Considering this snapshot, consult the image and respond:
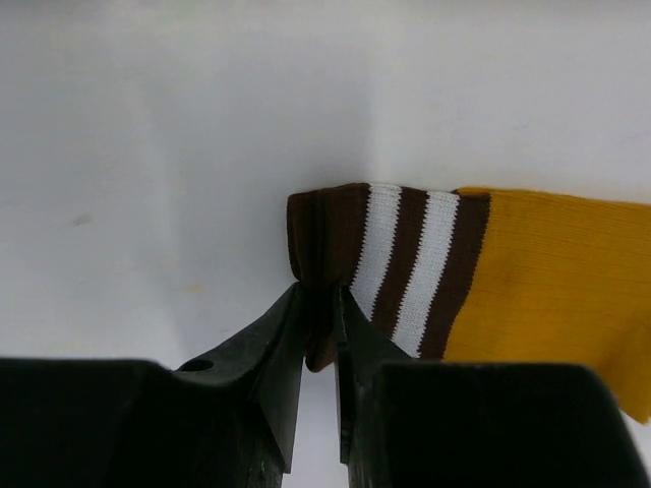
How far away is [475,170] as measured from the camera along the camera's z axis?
0.437ft

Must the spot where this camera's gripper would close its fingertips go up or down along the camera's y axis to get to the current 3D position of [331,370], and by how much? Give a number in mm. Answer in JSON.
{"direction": "down", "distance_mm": 36}

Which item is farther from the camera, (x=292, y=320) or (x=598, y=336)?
(x=598, y=336)

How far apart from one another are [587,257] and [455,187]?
0.197 ft

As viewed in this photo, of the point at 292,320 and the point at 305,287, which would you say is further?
the point at 305,287

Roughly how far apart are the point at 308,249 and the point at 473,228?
0.058m

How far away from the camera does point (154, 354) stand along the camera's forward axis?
0.158 metres

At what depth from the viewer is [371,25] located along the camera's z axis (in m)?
0.111

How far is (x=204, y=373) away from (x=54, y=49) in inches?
3.95

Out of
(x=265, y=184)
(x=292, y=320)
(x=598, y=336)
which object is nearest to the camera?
(x=292, y=320)

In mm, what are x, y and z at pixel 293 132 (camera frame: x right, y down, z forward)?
(-12, -34, 123)

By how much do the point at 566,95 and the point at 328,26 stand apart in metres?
0.077

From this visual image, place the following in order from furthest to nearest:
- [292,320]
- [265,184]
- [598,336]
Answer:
[598,336]
[265,184]
[292,320]

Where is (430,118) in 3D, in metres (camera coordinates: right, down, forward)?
(0.030, -0.038, 0.124)

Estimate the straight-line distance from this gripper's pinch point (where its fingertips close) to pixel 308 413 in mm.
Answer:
66

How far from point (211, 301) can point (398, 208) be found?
7.6 cm

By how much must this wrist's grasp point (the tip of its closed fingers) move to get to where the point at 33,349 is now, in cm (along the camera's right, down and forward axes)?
(-11.1, 2.3, 0.3)

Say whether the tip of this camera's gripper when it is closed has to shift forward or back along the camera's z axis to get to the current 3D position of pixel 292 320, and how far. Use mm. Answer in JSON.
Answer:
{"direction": "back", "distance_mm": 42}

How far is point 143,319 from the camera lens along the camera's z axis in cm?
15.0

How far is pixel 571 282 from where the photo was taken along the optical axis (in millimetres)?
151

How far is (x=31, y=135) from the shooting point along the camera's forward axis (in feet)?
0.384

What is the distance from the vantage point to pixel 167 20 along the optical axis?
0.107m

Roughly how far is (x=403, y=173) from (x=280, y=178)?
4.0 centimetres

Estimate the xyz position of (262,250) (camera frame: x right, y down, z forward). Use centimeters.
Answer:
(-2.5, 0.3, 14.1)

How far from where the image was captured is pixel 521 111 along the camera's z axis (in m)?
0.125

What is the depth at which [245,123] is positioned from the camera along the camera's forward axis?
0.121 metres

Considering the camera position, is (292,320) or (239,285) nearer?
(292,320)
